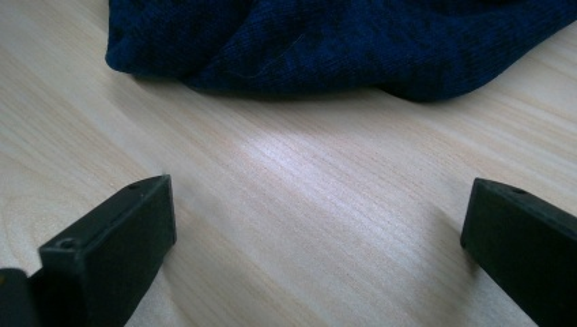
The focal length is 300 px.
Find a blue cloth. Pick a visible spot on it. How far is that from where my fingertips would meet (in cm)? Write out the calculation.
Where the fingertips would meet: pixel (311, 180), depth ≈ 11.2 cm
Blue cloth: pixel (423, 48), depth ≈ 11.3 cm
Ahead = object depth − fingertip depth = 11.3 − 11.2 = 0.1 cm
Right of the fingertips ≈ 4.3 cm
Down from the fingertips ≈ -5.1 cm
Total distance = √(ahead² + right² + down²) = √(0.1² + 4.3² + (-5.1)²) = 6.7 cm
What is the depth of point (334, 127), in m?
0.12
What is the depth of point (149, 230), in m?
0.07
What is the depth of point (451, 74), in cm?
11.5
